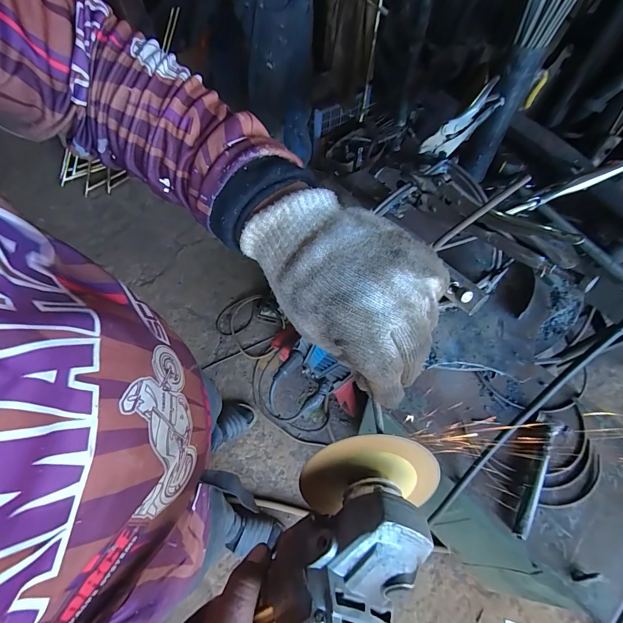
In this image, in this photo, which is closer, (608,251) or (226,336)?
(608,251)

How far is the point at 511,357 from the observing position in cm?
43.6

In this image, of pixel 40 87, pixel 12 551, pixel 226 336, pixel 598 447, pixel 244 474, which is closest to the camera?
pixel 12 551

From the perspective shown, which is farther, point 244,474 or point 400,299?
point 244,474

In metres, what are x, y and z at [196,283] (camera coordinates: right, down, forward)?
(-0.506, -0.122, 1.520)

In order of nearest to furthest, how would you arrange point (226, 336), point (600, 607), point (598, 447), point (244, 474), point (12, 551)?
point (12, 551) < point (600, 607) < point (598, 447) < point (244, 474) < point (226, 336)

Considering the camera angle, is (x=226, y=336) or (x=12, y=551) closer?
(x=12, y=551)

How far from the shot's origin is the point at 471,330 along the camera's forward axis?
1.504ft

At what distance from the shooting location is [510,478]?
0.665 meters

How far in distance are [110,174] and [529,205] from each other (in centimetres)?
195.5

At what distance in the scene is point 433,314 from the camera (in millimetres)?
217

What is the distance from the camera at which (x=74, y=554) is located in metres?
0.199

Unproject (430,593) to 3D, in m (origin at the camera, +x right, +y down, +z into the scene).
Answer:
(0.321, 0.770, 0.984)

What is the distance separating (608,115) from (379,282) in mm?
740

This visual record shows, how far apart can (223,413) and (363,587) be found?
1.026 meters

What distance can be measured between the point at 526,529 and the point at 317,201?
672 mm

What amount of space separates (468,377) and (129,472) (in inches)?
27.83

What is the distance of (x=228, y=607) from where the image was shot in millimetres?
218

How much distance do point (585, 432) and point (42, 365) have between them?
2.884ft

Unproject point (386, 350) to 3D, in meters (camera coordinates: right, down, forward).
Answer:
(0.041, 0.022, 0.197)

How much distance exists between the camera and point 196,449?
29.7 cm

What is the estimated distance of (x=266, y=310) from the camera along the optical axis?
139.6cm

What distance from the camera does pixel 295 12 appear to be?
1.101 meters
